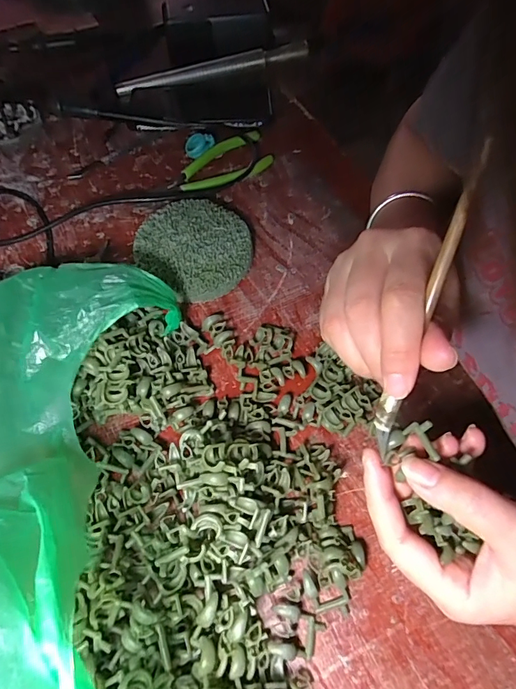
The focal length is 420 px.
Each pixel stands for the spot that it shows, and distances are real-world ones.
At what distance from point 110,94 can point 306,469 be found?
494mm

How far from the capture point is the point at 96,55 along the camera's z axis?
0.547 meters

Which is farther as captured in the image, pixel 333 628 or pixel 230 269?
pixel 230 269

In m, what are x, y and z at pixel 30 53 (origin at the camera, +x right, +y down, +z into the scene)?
(-0.293, -0.375, 0.541)

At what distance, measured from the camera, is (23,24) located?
1.932ft

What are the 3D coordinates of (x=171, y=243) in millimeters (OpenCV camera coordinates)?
(-76, -88, 368)

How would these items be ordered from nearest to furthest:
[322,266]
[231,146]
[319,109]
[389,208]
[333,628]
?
[333,628], [389,208], [322,266], [231,146], [319,109]

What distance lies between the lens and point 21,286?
31.2cm

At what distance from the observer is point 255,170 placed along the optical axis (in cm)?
44.3

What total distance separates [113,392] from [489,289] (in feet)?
0.823

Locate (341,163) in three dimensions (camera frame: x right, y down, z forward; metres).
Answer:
(0.092, -0.198, 0.459)

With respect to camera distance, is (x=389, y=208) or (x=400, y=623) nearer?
(x=400, y=623)

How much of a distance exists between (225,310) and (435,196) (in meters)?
0.198

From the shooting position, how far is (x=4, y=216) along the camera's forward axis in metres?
0.420

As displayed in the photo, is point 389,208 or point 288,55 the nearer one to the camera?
point 389,208

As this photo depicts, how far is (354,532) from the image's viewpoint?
0.282 meters

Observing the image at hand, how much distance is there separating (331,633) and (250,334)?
21.5cm

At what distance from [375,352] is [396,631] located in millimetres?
179

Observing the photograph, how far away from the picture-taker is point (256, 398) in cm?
31.7

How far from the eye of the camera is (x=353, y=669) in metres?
0.247

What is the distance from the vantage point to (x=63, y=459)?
9.48 inches

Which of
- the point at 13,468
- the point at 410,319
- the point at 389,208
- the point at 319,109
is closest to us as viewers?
the point at 410,319

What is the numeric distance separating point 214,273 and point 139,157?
19.8cm
